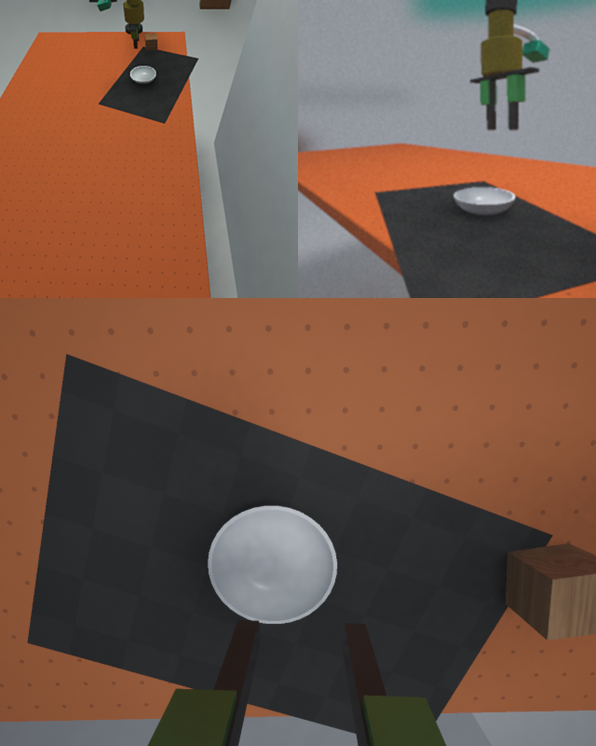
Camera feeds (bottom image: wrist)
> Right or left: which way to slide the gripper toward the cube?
Right.
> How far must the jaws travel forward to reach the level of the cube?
9.4 centimeters.
